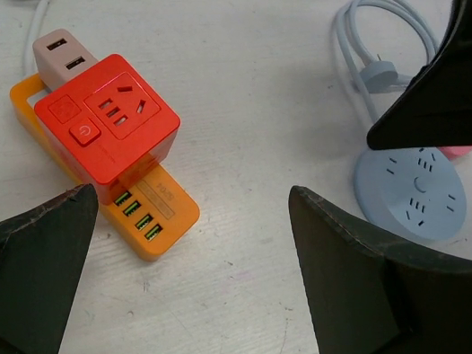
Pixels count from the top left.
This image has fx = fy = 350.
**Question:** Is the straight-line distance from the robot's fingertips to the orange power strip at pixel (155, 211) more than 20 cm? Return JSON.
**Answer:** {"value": false}

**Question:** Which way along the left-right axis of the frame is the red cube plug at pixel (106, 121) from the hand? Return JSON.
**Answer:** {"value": "left"}

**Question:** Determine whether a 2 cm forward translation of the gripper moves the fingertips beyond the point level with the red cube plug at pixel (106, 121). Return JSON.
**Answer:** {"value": false}

